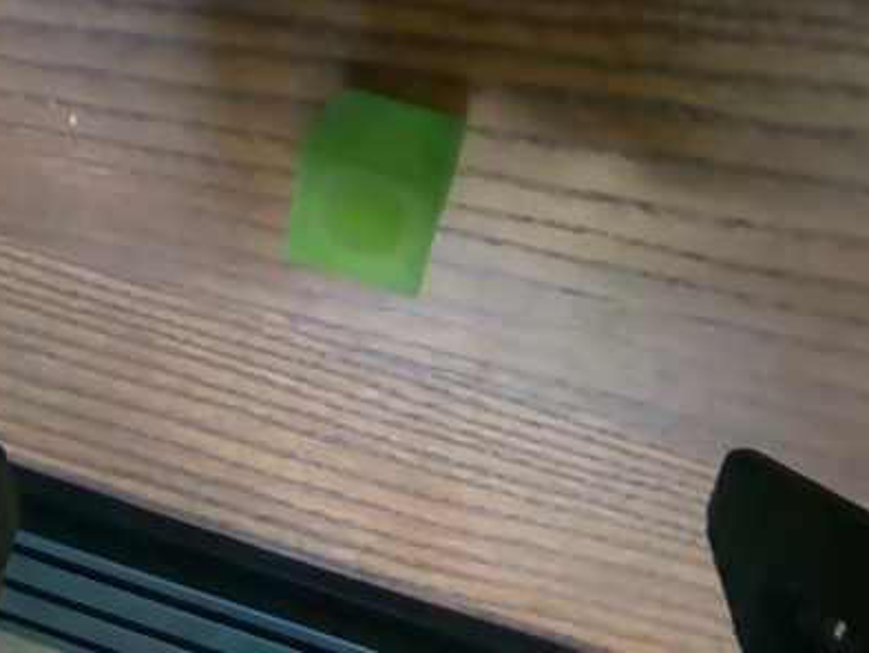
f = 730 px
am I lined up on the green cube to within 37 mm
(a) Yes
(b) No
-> a
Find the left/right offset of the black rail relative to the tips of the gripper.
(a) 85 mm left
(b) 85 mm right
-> a
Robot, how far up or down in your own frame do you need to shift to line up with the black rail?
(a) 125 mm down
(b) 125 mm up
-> a
